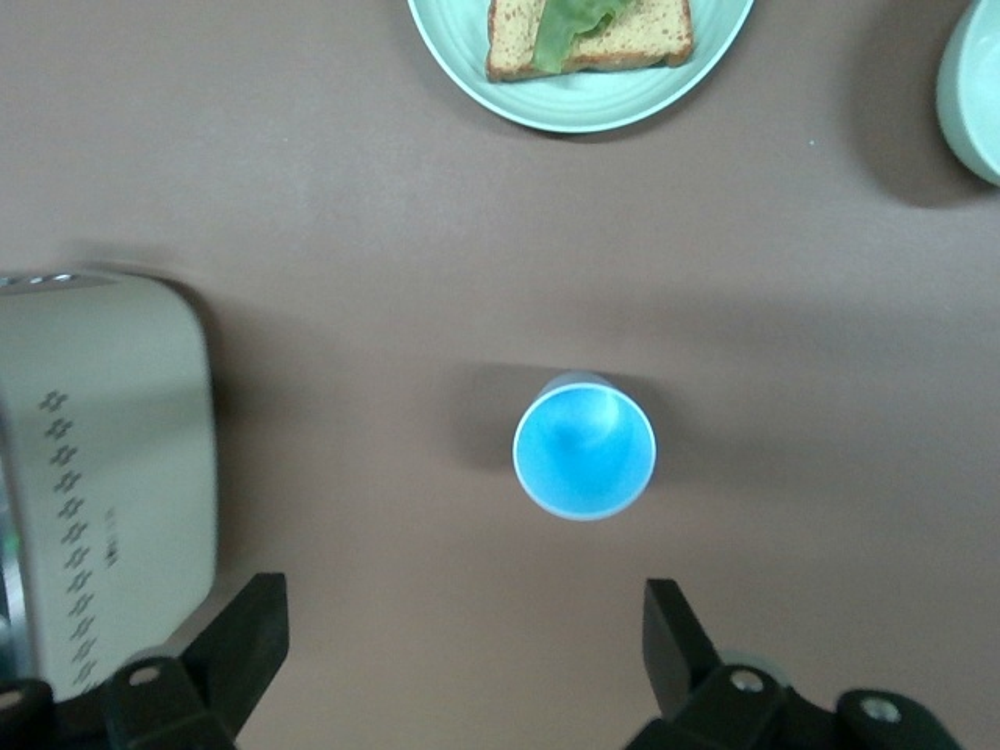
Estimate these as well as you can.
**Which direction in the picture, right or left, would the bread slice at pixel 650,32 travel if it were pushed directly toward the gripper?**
Left.

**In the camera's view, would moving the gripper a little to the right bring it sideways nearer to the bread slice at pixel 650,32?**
Yes.

